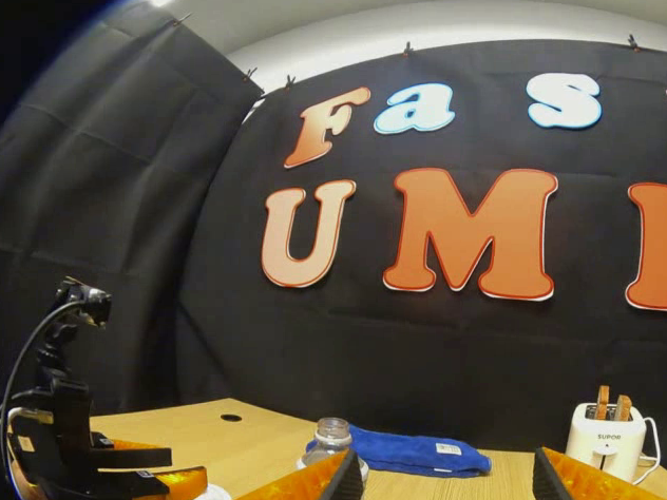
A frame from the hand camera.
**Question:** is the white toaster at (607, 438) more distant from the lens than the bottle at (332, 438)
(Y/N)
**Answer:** Y

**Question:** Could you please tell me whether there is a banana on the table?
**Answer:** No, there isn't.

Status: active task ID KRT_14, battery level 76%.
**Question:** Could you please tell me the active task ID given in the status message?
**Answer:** The active task ID is KRT_14.

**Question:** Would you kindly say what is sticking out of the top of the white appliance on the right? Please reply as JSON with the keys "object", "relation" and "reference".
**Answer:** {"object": "bread slices", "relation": "in", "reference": "white toaster"}

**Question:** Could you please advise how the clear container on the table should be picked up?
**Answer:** Gently, keeping it upright.

